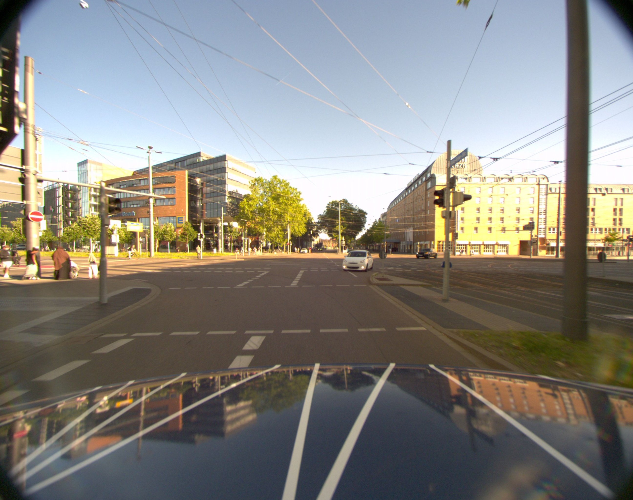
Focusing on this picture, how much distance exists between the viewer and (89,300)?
7.38 meters

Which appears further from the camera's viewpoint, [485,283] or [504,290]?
[485,283]

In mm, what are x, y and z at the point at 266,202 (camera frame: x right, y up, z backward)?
(-12450, 12074, -53756)

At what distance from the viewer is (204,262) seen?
23188mm

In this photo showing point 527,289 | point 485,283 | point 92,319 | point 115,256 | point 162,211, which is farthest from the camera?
point 162,211

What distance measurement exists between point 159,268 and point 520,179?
277 ft

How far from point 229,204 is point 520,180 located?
3164 inches

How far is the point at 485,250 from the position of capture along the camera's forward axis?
62.2m

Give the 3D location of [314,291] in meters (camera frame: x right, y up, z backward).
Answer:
(-0.11, -1.49, -8.42)

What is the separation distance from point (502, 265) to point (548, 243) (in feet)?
213

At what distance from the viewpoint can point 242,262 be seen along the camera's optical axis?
23402 mm

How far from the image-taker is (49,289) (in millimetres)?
9188

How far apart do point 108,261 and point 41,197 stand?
49.2ft

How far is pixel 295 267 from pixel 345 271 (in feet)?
16.5

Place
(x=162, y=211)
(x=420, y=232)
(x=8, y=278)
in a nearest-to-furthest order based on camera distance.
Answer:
(x=8, y=278) → (x=162, y=211) → (x=420, y=232)

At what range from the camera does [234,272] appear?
1528 centimetres

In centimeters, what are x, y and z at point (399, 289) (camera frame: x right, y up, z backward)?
(319, -143, -863)

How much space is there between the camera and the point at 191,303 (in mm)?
7059

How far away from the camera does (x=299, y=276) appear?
13137 millimetres

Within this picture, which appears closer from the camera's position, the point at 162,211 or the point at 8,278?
the point at 8,278

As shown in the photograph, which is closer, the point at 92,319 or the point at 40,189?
the point at 92,319

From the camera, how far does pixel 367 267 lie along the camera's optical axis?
50.1ft

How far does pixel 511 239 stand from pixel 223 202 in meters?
80.4
